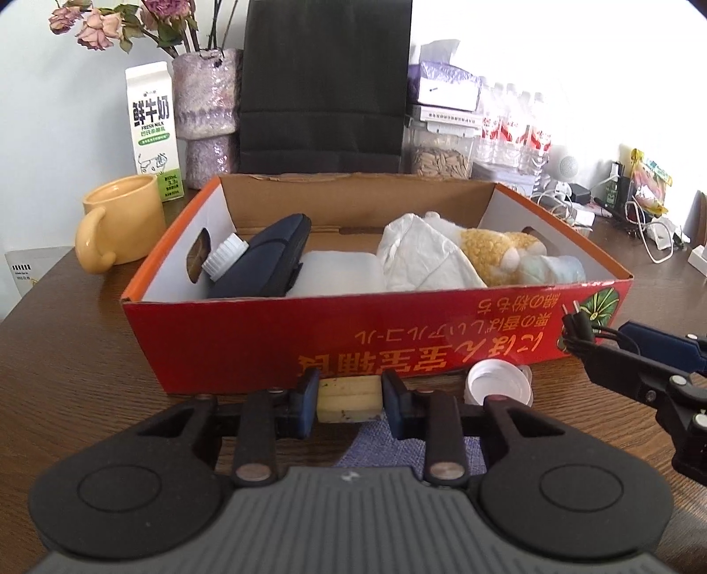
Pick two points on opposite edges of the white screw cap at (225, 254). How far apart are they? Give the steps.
Physical span ≈ 3.7 cm
Edges: (207, 273), (241, 239)
Apparent span = √((241 - 207)² + (273 - 239)²) = 48 px
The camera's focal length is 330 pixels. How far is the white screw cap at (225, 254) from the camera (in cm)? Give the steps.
Distance = focal length × physical span / apparent span = 330 × 3.7 / 48 = 25.4 cm
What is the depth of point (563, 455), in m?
0.055
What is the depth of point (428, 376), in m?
0.201
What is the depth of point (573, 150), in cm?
52.5
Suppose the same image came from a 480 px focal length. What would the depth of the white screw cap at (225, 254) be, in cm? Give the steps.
Distance = focal length × physical span / apparent span = 480 × 3.7 / 48 = 37.0 cm
